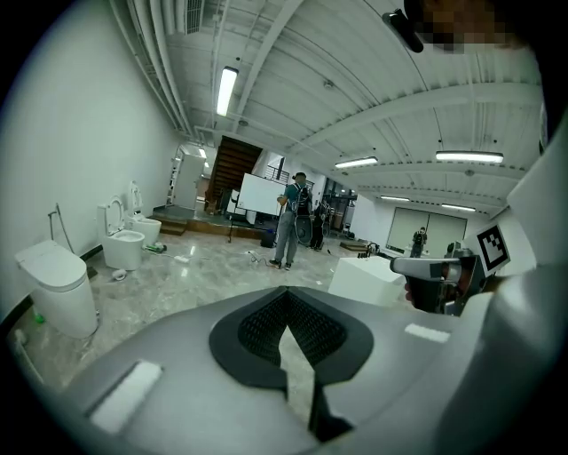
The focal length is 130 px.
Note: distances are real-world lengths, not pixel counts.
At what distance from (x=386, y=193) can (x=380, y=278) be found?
4.672 meters

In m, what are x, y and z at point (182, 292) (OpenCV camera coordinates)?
(-1.050, 0.709, 1.065)

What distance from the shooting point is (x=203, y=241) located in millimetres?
2545

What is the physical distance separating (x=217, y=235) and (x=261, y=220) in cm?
186.4

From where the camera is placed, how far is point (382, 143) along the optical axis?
212.2cm

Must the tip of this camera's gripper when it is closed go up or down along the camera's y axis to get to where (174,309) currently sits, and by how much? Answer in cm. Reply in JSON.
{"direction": "down", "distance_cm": 70.0}

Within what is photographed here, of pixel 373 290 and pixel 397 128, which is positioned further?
pixel 397 128

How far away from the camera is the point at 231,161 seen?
3984mm

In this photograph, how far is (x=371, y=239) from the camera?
608.8 centimetres

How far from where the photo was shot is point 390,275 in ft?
4.520

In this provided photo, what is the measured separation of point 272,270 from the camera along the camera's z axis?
2148 millimetres

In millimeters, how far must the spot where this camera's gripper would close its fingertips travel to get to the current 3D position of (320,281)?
2295

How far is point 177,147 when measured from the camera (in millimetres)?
3030

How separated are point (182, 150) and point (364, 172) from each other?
578.7cm

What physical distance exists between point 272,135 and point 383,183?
4.145 meters

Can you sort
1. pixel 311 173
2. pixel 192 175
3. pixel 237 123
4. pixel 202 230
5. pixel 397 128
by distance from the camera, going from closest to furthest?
pixel 397 128
pixel 237 123
pixel 202 230
pixel 192 175
pixel 311 173

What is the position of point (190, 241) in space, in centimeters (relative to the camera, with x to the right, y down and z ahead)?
(-192.1, 36.8, 234.1)

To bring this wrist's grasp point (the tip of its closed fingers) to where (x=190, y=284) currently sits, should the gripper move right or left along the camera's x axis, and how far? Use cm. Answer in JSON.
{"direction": "left", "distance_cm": 106.8}

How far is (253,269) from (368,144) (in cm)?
334.4

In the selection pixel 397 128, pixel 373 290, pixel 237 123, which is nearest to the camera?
pixel 373 290

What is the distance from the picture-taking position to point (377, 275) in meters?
1.313

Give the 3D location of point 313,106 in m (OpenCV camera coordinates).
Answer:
(0.459, -1.943, 1.784)

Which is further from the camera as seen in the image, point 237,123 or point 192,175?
point 192,175

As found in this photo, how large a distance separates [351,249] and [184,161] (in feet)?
24.351

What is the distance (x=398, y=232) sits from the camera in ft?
17.548

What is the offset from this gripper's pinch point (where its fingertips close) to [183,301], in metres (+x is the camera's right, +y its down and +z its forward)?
(-0.972, 0.686, 0.855)

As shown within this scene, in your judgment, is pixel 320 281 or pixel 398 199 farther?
pixel 398 199
